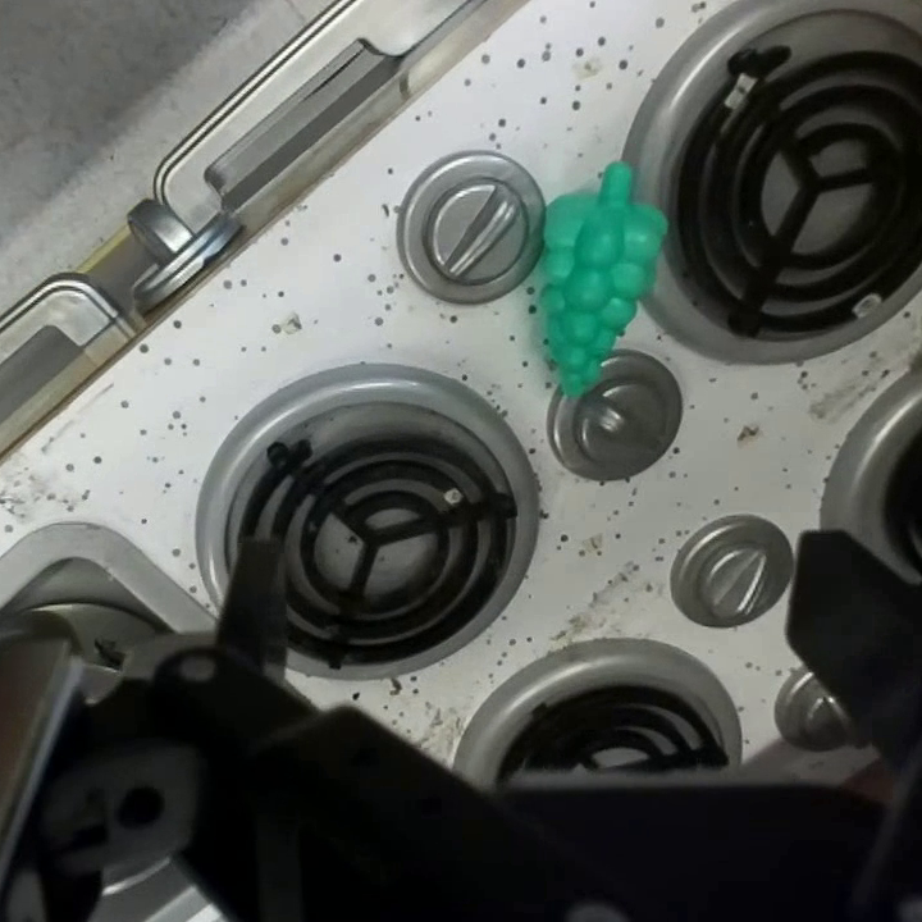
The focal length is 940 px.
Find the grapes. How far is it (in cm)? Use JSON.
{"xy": [601, 263], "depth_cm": 31.4}
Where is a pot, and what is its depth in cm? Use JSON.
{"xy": [99, 620], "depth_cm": 40.0}
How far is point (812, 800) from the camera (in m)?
0.09
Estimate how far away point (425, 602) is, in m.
0.37
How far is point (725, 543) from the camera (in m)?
0.40
